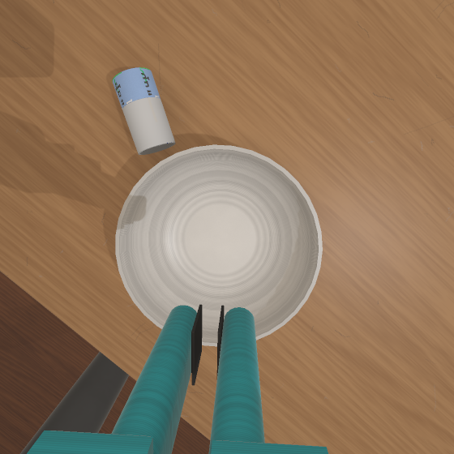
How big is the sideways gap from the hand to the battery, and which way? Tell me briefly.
Close to 2.6 inches to the left.

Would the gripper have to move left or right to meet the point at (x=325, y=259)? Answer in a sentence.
It's right for the point at (x=325, y=259).

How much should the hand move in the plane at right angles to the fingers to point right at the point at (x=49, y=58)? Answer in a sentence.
Jog 6.2 inches to the left and 6.2 inches up.

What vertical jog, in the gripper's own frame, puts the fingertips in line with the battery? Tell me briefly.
About 4.2 inches up.

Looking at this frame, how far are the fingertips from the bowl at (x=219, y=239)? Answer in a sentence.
The bowl is 6.4 inches away.

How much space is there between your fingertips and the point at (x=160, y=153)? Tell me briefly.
7.7 inches away.

